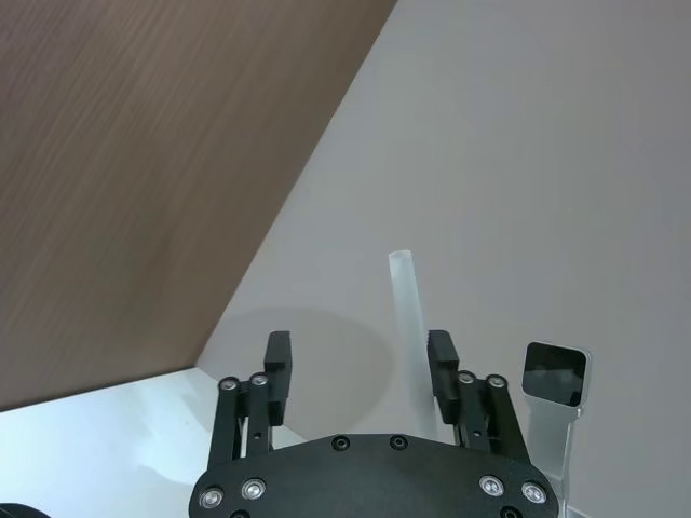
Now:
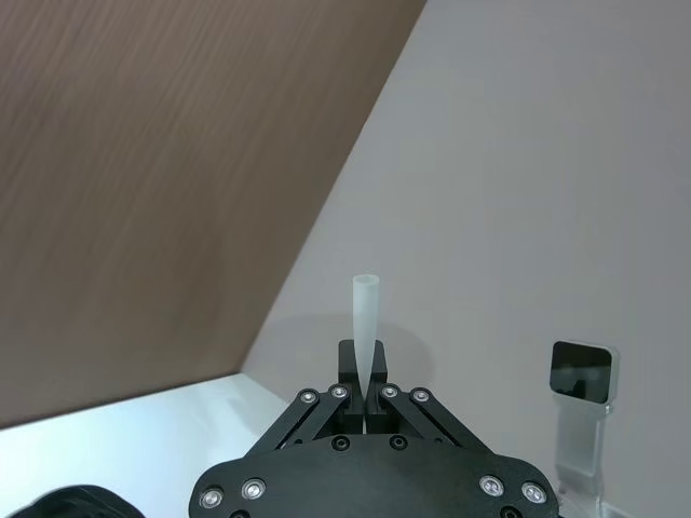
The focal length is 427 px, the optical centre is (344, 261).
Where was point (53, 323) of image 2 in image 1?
out of view
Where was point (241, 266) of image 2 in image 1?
[199, 254]
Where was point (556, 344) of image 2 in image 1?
[530, 345]
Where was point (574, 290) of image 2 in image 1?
[536, 291]
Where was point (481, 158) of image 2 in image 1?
[450, 154]
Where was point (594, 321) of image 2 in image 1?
[553, 321]
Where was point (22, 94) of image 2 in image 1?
out of view
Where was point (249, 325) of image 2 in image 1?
[206, 317]
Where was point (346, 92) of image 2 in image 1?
[317, 78]
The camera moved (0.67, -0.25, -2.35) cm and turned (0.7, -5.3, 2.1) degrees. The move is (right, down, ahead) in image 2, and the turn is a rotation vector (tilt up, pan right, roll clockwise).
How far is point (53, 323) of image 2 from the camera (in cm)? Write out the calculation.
Same point in image 1: out of view, so can't triangulate
Depth ≈ 41.3 cm
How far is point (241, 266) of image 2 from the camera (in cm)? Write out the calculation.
Same point in image 1: (199, 254)
Lens distortion: small
Corrected for the turn = (199, 254) rotated by (-0.7, 5.3, -2.1) degrees = (242, 264)
Parallax in y = 264 − 266 = -2 px, too small to triangulate
Depth ≈ 68.1 cm
